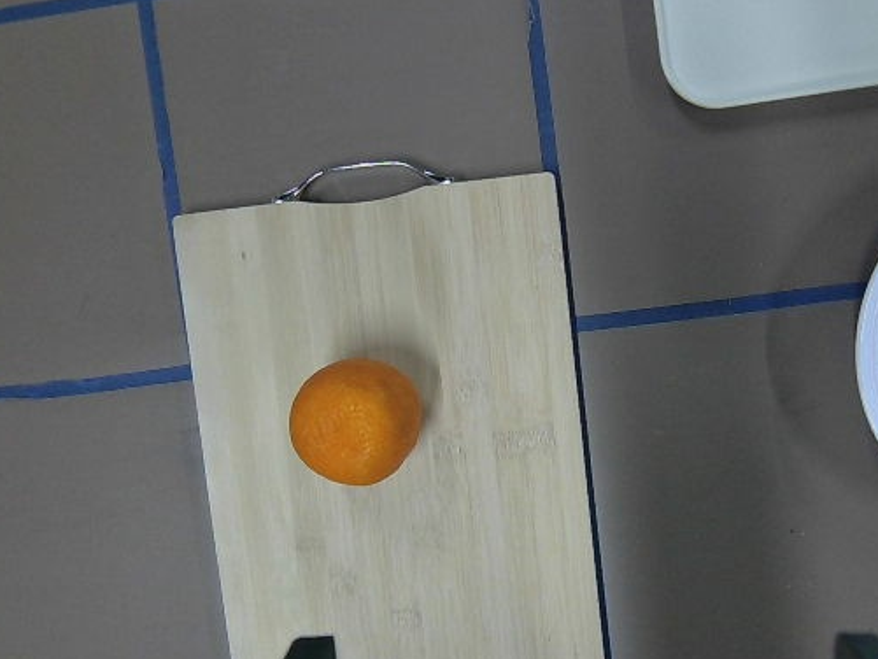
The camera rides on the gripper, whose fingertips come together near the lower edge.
1. Checking alignment with the orange near 356,412: does the arm go left or right?
Left.
2. By how much should the gripper move forward to bring its tips level with the bamboo cutting board near 449,572? In cm, please.
Approx. 35.0 cm.
3. How far to the left or right of where the gripper is pointing is the bamboo cutting board near 449,572? In cm, please.
Left: 5.7 cm.
4. Suppose you drive the end effector forward by 20 cm. Would you still come up short of the orange near 356,412?
Yes.
